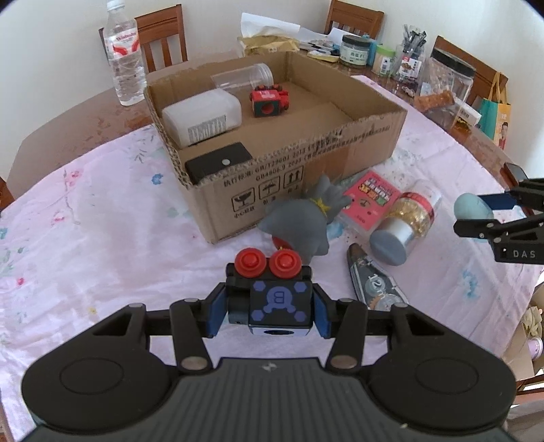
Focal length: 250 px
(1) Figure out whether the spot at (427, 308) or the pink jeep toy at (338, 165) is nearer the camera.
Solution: not found
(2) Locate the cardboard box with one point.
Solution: (306, 170)
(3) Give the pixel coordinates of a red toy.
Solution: (268, 100)
